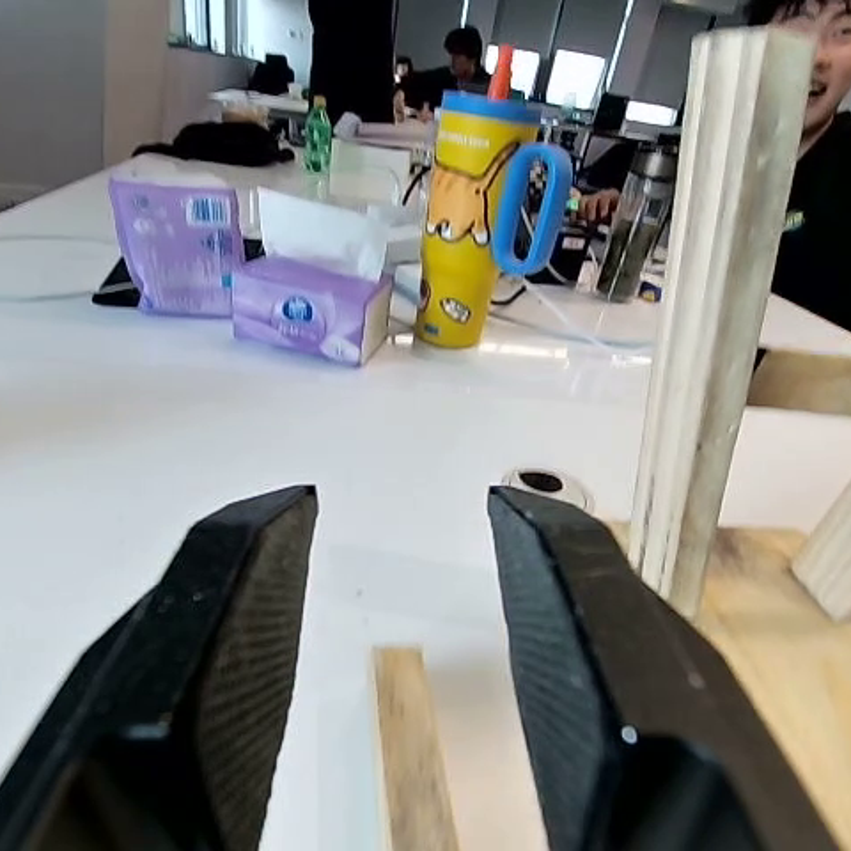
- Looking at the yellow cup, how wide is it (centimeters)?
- 11.3 cm.
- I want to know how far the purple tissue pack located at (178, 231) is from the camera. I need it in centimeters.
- 44.7 cm.
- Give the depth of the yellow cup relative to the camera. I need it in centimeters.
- 42.4 cm.
